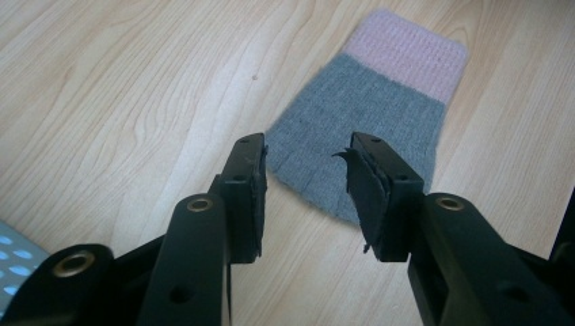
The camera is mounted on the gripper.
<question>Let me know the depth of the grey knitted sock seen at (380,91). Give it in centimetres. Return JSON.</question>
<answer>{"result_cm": 21.4}</answer>
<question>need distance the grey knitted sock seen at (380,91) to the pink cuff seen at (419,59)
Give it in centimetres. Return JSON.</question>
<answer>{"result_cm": 4.3}</answer>
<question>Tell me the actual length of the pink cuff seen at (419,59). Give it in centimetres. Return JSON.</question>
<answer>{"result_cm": 8.6}</answer>
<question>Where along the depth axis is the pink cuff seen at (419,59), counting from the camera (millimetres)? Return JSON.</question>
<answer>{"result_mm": 223}</answer>
